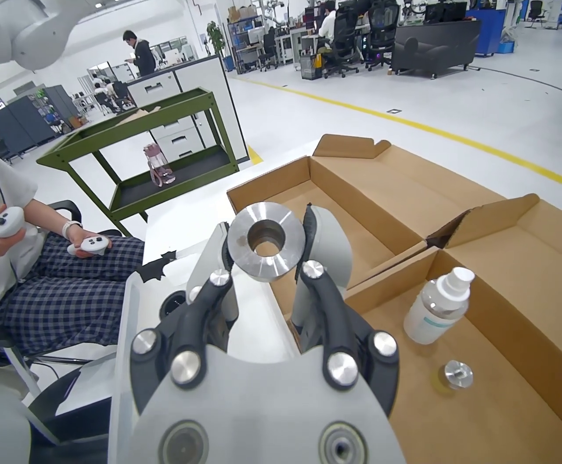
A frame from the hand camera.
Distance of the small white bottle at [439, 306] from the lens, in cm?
18.0cm
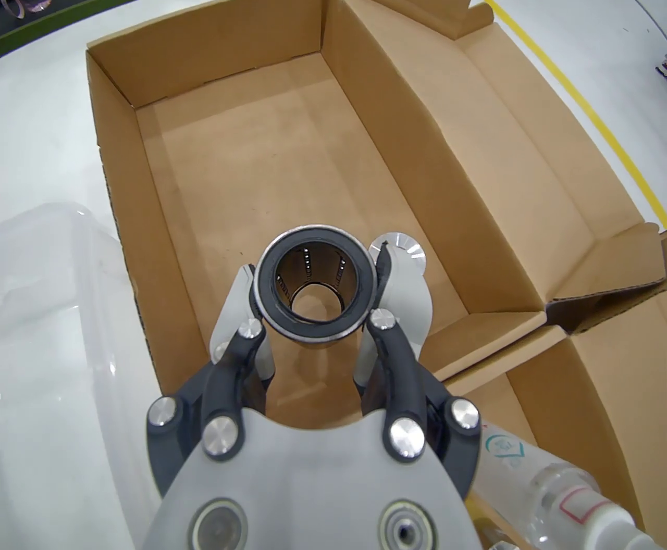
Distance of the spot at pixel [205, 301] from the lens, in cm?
19.6cm
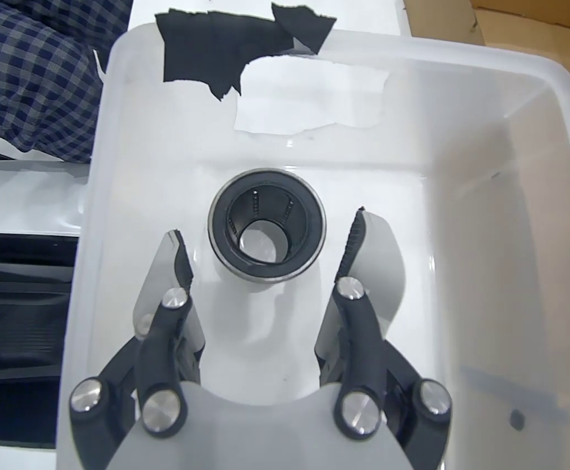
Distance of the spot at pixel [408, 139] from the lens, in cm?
16.5cm
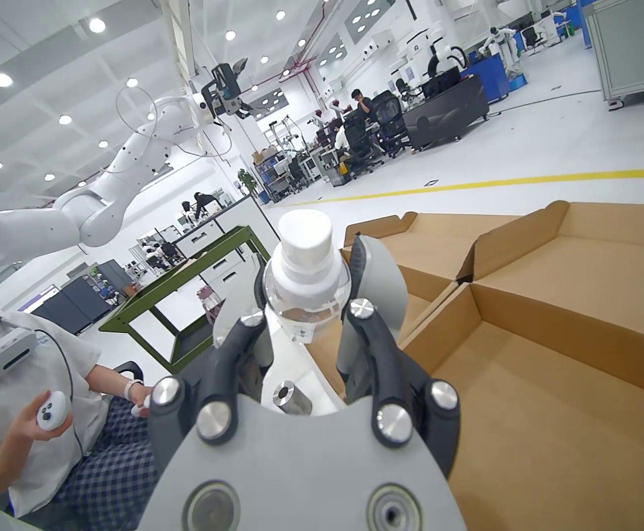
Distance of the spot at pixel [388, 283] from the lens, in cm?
10.2cm
